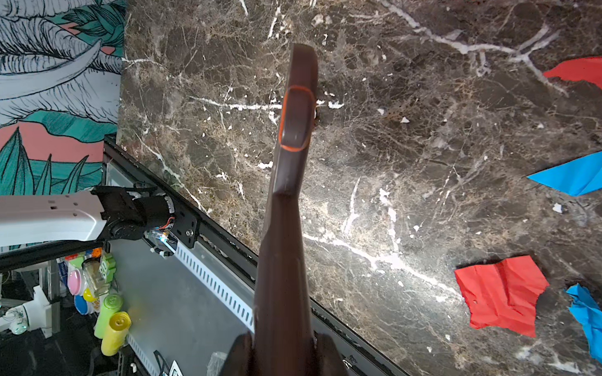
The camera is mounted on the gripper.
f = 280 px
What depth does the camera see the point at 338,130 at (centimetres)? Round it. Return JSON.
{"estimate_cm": 36}

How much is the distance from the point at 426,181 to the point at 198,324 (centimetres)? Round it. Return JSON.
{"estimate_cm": 51}

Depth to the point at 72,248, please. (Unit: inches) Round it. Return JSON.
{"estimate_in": 28}

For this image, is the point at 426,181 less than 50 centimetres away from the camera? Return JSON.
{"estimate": true}

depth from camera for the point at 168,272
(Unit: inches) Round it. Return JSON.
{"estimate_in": 24}

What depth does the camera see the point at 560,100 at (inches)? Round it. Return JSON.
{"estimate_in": 10}

